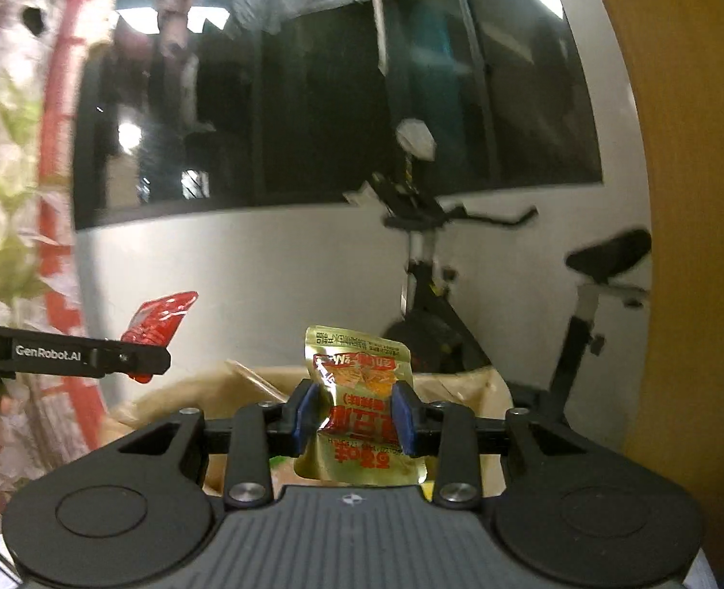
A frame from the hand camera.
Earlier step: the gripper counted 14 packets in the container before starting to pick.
How far is the exercise bike at <427, 320> from where the picture was taken? Give it in cm. Use a full sentence.
Answer:
The scene depth at the exercise bike at <427, 320> is 117.2 centimetres.
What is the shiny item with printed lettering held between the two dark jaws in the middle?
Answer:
It is a small foil food packet.
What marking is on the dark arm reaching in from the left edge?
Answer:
White lettering reading "GenRobot.AI"
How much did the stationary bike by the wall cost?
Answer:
The photo doesn't show its price, so I can't tell.
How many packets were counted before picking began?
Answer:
14 packets
